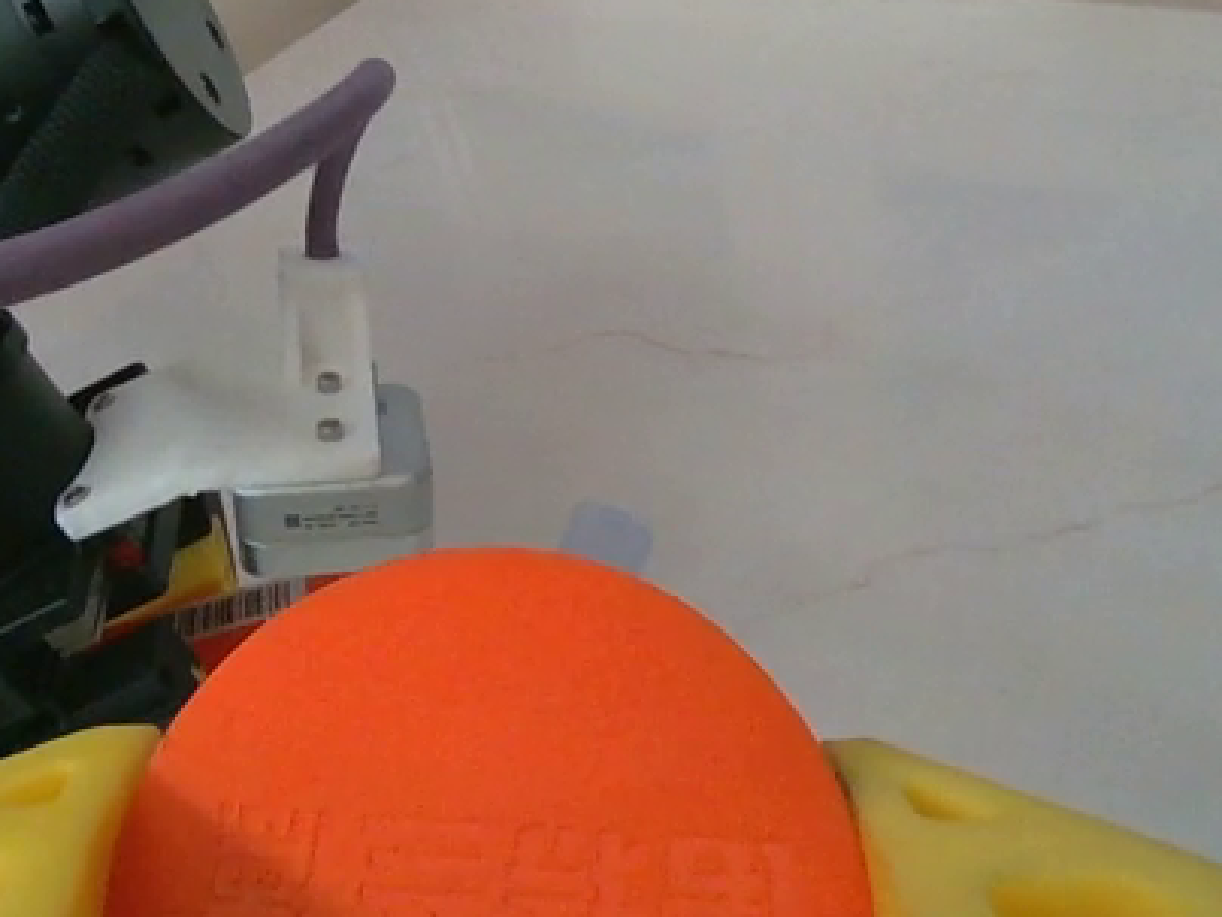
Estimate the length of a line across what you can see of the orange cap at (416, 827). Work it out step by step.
Actual span ≈ 4.6 cm
Edges: (125, 827), (854, 827)
Span in the image = 854 - 125 = 729 px
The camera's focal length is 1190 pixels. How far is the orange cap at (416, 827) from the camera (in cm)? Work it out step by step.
Distance from the camera = focal length * actual span / span in the image = 1190 * 4.6 / 729 = 7.5 cm
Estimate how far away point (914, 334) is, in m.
0.424
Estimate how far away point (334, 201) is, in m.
0.260
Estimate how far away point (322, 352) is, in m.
0.267
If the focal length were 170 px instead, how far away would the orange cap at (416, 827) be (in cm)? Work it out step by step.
Distance from the camera = focal length * actual span / span in the image = 170 * 4.6 / 729 = 1.1 cm
